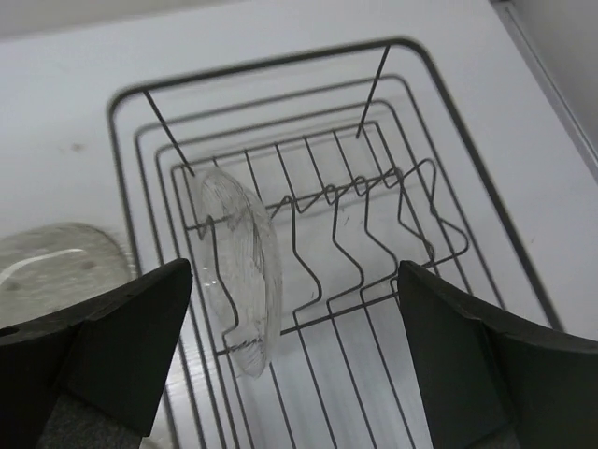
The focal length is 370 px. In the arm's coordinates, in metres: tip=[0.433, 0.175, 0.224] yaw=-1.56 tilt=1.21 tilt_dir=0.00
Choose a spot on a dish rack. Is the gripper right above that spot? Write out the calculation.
Dish rack: pixel (360, 158)
Spot straight below the gripper: (293, 313)
Gap right in the picture ≈ 0.067 m
Gap up in the picture ≈ 0.158 m
Picture right, in the arm's axes = (cos(yaw), sin(yaw)) = (cos(-1.56), sin(-1.56)) = (0.011, -1.000)
Picture up, in the arm's axes = (-sin(yaw), cos(yaw)) = (1.000, 0.011)
Move = gap right · picture right + gap up · picture up = 0.067 · (0.011, -1.000) + 0.158 · (1.000, 0.011) = (0.159, -0.065) m
Target = tip + move = (0.433, 0.175) + (0.159, -0.065) = (0.592, 0.110) m
Length of the move = √(0.159² + (-0.065)²) = 0.172 m
Lined up (within 0.02 m)? 0.172 ≥ 0.02, so no
